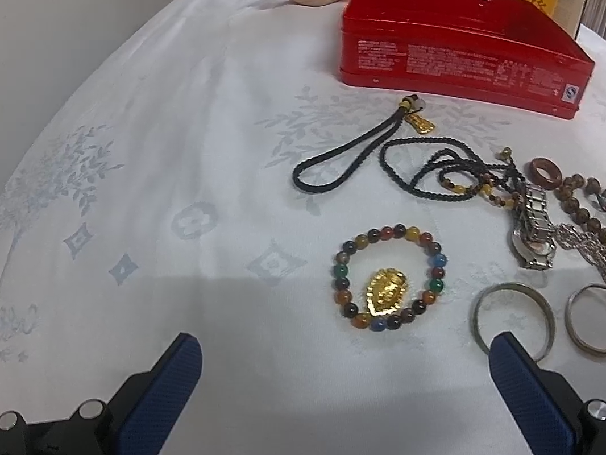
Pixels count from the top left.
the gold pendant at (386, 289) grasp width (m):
0.020
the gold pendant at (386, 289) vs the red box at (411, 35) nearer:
gold pendant
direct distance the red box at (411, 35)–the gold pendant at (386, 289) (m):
0.216
